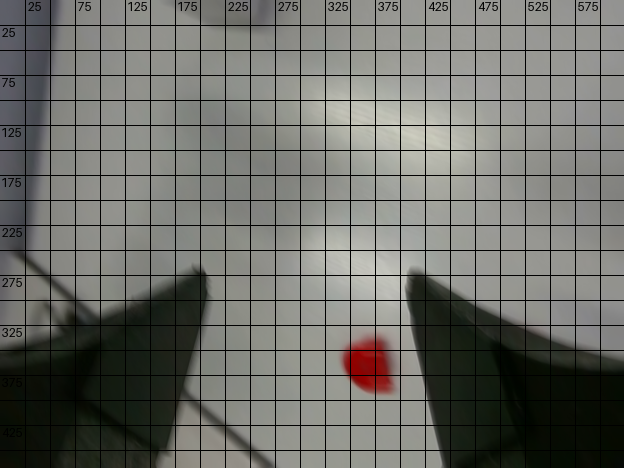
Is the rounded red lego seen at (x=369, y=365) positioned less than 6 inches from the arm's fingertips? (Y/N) N.
